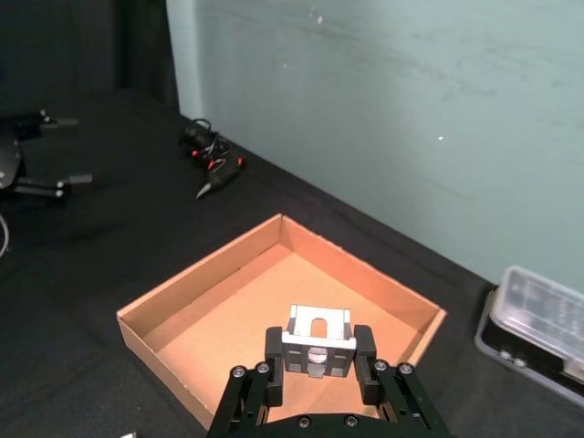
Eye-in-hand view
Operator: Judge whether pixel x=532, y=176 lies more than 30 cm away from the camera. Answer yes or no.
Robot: yes
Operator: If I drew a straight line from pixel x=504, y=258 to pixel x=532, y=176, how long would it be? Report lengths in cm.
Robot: 17.0 cm
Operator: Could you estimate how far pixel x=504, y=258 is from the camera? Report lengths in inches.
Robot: 26.5 in
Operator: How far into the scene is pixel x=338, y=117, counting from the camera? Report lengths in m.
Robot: 0.795 m
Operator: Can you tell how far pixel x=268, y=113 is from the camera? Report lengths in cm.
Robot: 94.0 cm
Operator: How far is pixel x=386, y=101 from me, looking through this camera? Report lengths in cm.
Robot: 70.5 cm
